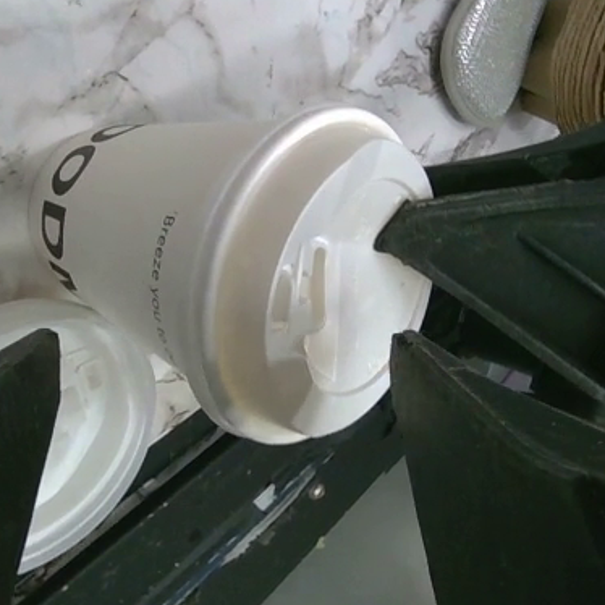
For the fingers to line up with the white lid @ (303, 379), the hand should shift 19 mm to the right.
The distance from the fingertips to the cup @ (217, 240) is 25 mm.
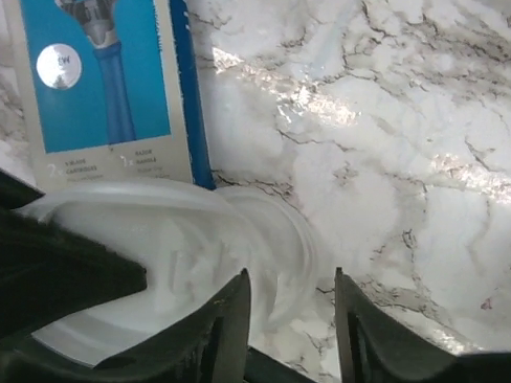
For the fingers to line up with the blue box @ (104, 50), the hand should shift 124 mm to the left.
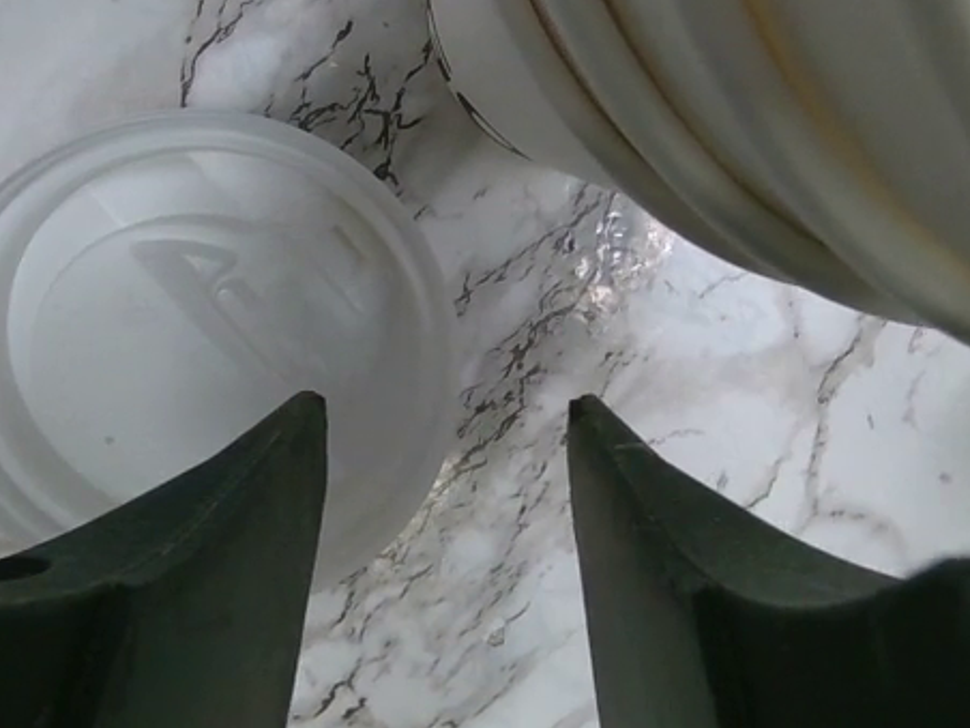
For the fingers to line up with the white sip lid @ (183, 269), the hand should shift 48 mm to the left.
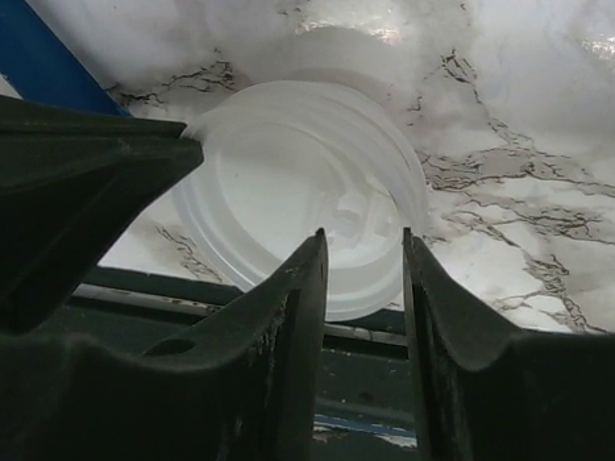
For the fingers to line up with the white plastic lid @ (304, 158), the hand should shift 23 mm to the left.
